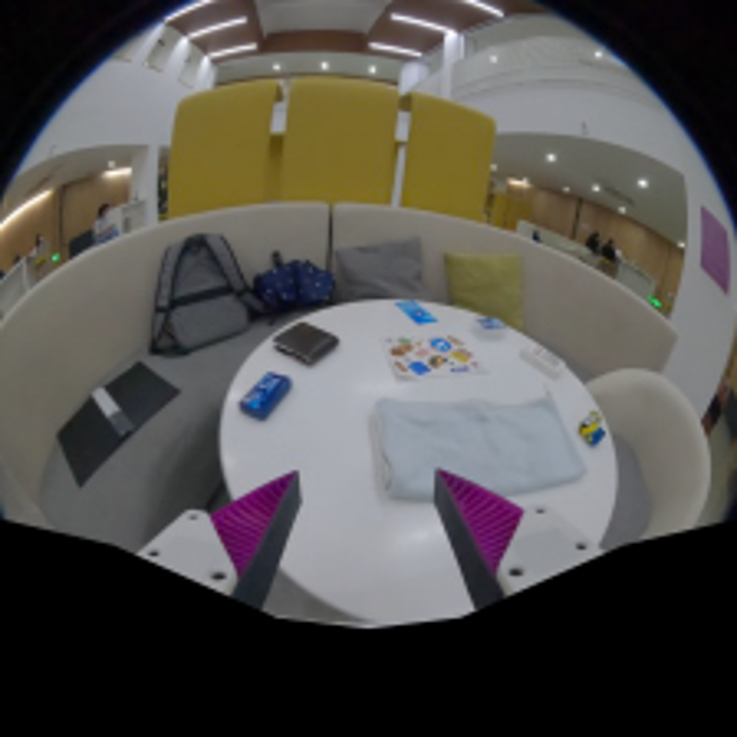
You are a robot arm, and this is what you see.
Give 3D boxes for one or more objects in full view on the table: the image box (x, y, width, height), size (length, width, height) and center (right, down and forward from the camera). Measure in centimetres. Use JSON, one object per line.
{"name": "light blue towel", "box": [375, 398, 211, 102], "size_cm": [37.2, 18.5, 3.1], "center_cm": [19.5, 12.0, 42.7]}
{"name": "blue packet", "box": [240, 372, 53, 49], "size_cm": [9.1, 5.1, 2.3], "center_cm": [-17.2, 4.8, 46.6]}

